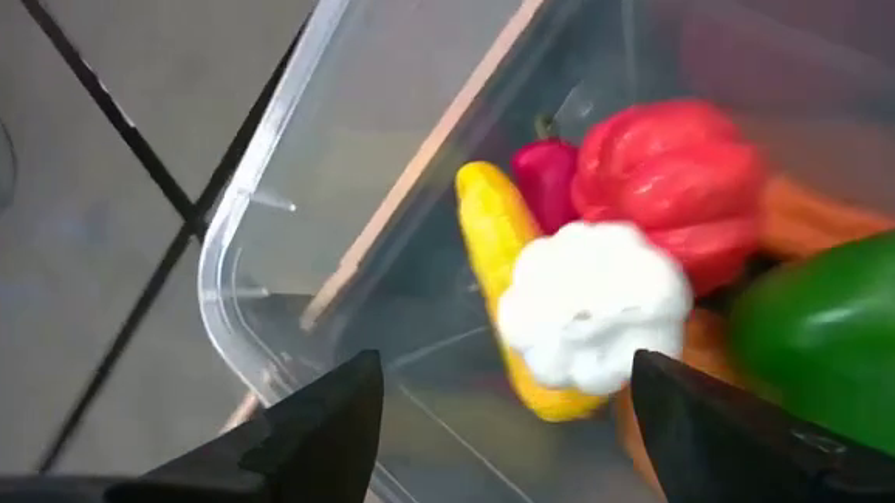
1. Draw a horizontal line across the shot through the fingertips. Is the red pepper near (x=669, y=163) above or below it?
above
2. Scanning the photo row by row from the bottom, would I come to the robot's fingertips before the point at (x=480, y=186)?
yes
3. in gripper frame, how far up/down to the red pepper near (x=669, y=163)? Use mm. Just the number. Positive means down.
-33
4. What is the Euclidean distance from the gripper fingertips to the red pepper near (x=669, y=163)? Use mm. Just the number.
126
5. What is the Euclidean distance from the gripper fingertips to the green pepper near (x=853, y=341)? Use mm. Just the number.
96
